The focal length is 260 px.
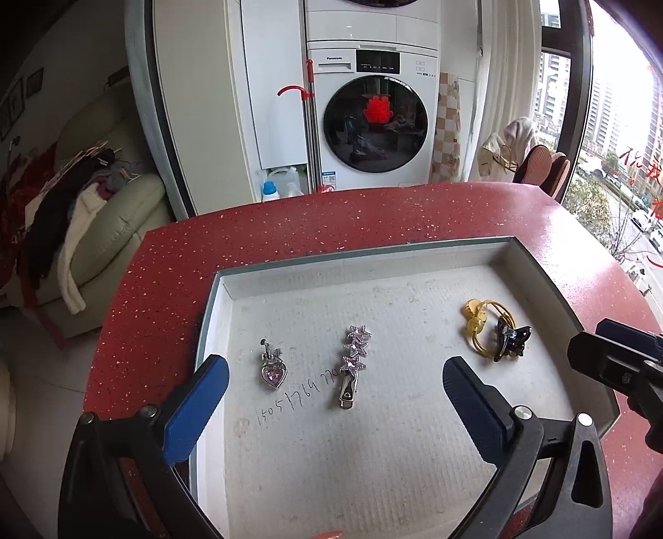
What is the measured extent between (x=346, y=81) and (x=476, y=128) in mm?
831

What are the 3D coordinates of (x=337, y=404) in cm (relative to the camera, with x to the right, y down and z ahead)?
(0.2, 7.8, 15.3)

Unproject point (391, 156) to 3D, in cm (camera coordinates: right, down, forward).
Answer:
(27.8, -61.5, 111.1)

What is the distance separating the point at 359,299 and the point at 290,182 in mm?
1078

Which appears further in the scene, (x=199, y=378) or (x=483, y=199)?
(x=483, y=199)

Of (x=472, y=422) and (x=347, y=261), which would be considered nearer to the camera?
(x=472, y=422)

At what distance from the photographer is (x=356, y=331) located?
0.611 ft

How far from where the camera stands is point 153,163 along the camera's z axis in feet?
2.595

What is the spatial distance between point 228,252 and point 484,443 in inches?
11.29

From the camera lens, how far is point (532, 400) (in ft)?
0.447

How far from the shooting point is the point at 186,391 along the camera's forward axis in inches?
3.00

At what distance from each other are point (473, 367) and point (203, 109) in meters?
0.949

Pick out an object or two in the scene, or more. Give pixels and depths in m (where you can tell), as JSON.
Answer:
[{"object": "shallow white tray", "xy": [290, 274], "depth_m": 0.209}, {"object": "washing machine", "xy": [373, 120], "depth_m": 0.974}, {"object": "silver star hair clip", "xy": [352, 365], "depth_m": 0.166}, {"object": "yellow hair tie", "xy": [481, 324]}, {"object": "pink heart clip", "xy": [274, 371], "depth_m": 0.168}]

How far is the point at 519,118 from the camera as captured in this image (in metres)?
0.651

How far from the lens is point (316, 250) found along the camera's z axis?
0.266 m

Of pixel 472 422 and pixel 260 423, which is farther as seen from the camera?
pixel 260 423

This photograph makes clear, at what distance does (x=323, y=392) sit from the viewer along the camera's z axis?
0.522ft

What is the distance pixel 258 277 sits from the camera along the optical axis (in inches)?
8.10
